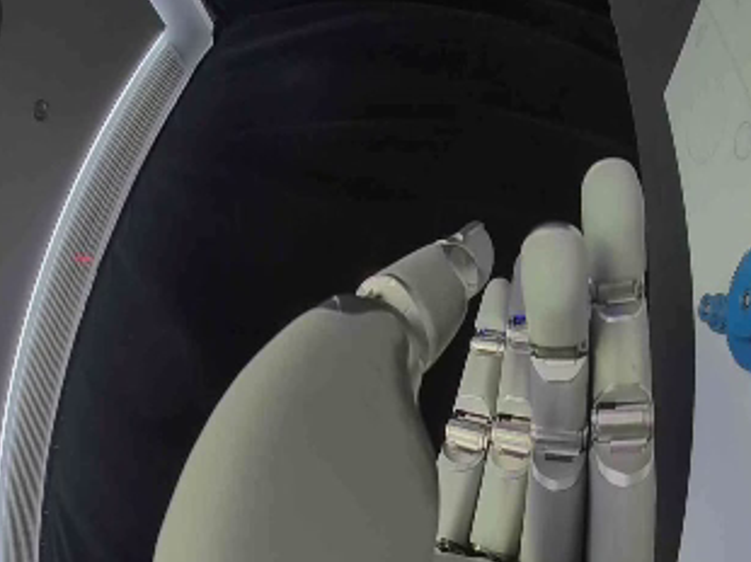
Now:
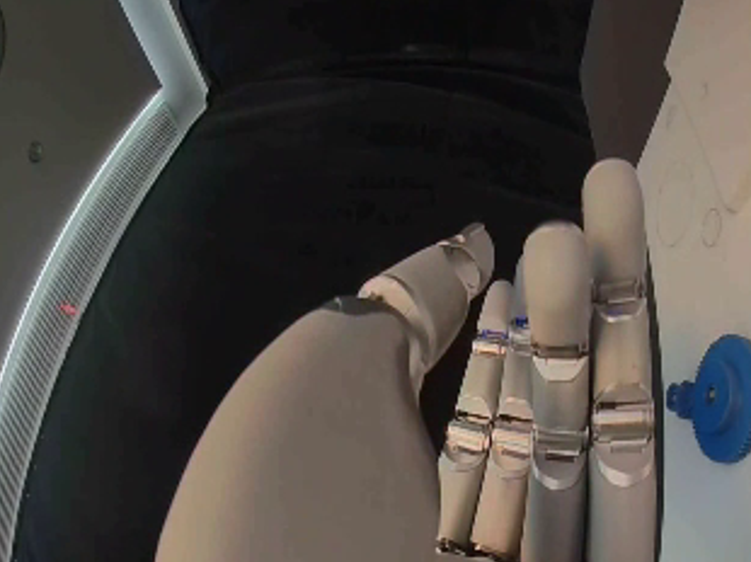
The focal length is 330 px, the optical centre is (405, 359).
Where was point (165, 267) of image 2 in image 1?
[180, 206]
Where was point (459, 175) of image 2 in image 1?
[479, 95]
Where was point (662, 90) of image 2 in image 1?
[693, 8]
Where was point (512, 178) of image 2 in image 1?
[535, 99]
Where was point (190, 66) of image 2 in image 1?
[194, 3]
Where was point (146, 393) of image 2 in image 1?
[167, 332]
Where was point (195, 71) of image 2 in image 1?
[199, 8]
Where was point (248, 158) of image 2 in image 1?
[259, 89]
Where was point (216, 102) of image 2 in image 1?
[223, 37]
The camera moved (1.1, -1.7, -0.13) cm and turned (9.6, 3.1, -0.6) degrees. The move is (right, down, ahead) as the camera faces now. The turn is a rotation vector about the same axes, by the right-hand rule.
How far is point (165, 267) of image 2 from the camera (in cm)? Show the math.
Match in image 1: (180, 206)
Lens distortion: too large to triangulate
Depth by eye ≈ 94.5 cm
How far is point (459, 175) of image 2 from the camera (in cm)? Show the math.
Match in image 1: (479, 95)
Lens distortion: too large to triangulate
Depth by eye ≈ 85.3 cm
